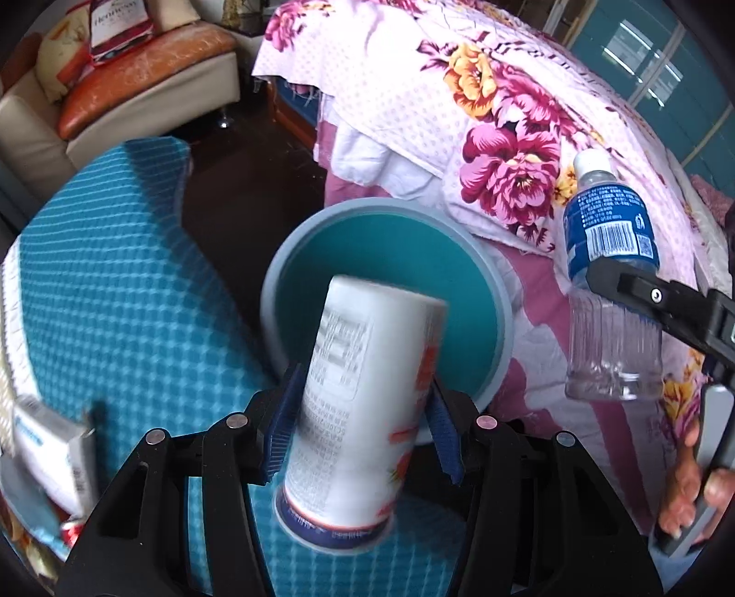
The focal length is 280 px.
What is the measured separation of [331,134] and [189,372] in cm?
46.0

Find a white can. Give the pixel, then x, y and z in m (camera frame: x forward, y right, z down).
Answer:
[362,408], at (0.081, 0.001, 0.033)

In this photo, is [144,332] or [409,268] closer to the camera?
[144,332]

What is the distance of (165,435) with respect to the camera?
0.062 m

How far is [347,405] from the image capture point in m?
0.082

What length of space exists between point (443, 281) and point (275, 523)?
0.300 m

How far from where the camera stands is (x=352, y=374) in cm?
8.3

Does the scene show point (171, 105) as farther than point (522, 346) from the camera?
Yes

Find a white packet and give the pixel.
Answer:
[50, 454]

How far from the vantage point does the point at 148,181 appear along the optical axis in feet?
0.680

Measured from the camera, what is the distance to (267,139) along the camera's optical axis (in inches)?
35.84

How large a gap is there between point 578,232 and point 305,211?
2.581ft

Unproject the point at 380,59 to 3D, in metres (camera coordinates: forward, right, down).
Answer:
(0.262, 0.026, -0.302)

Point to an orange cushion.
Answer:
[137,77]

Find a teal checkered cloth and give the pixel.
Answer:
[115, 275]

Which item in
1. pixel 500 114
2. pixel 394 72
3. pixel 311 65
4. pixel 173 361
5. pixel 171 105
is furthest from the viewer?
pixel 171 105

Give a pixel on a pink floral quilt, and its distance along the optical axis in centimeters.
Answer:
(496, 137), 22.4 centimeters

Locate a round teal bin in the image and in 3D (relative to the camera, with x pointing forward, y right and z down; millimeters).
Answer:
[498,294], at (260, 138, -5)

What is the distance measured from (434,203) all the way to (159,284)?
32.6 cm

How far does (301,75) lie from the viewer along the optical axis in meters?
0.370

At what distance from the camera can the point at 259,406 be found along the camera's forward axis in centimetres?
8.3

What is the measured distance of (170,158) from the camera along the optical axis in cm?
28.0

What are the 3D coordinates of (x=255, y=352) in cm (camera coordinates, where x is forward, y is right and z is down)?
(18.1, -7.1, 3.7)
